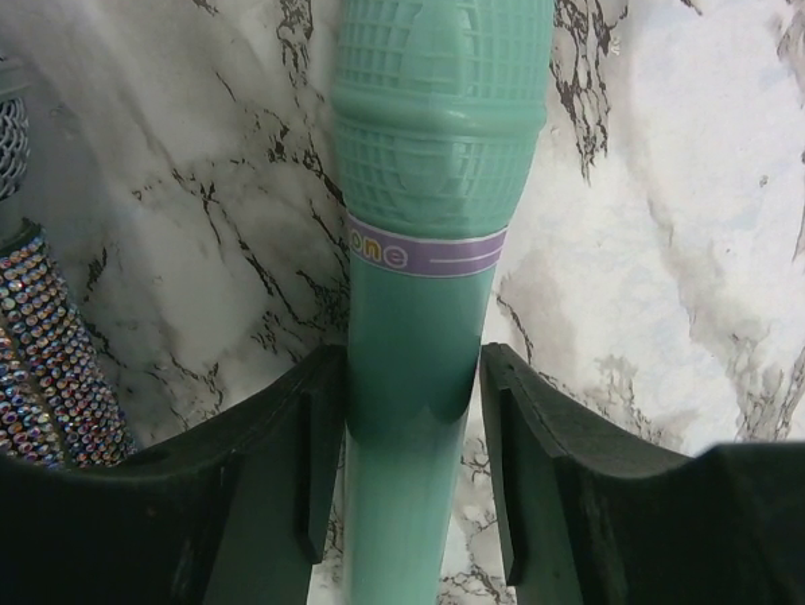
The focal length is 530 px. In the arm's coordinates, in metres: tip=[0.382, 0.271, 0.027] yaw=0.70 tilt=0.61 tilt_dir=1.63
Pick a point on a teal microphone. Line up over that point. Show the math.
Teal microphone: at (444, 42)
Going straight down, the gripper lands at: (412, 354)
Gap right in the picture ≈ -0.003 m
Gap up in the picture ≈ 0.079 m
Picture right, in the arm's axes = (cos(yaw), sin(yaw)) = (cos(0.70), sin(0.70)) = (0.765, 0.644)
Picture up, in the arm's axes = (-sin(yaw), cos(yaw)) = (-0.644, 0.765)
Move = gap right · picture right + gap up · picture up = -0.003 · (0.765, 0.644) + 0.079 · (-0.644, 0.765) = (-0.053, 0.059) m
Target = tip + move = (0.382, 0.271) + (-0.053, 0.059) = (0.329, 0.330) m
Length of the move = √((-0.053)² + 0.059²) = 0.079 m
Already lined up (within 0.02 m)? 0.079 ≥ 0.02, so no
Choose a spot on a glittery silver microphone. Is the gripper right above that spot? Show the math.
Glittery silver microphone: at (61, 415)
Going straight down, the gripper lands at: (412, 354)
Gap right in the picture ≈ -0.077 m
Gap up in the picture ≈ 0.017 m, after correcting for the viewing angle (in raw pixels, the point is below the landing spot)
Picture right, in the arm's axes = (cos(yaw), sin(yaw)) = (cos(0.70), sin(0.70)) = (0.765, 0.644)
Picture up, in the arm's axes = (-sin(yaw), cos(yaw)) = (-0.644, 0.765)
Move = gap right · picture right + gap up · picture up = -0.077 · (0.765, 0.644) + 0.017 · (-0.644, 0.765) = (-0.070, -0.037) m
Target = tip + move = (0.382, 0.271) + (-0.070, -0.037) = (0.312, 0.234) m
Length of the move = √((-0.070)² + (-0.037)²) = 0.079 m
Lined up (within 0.02 m)? 0.079 ≥ 0.02, so no
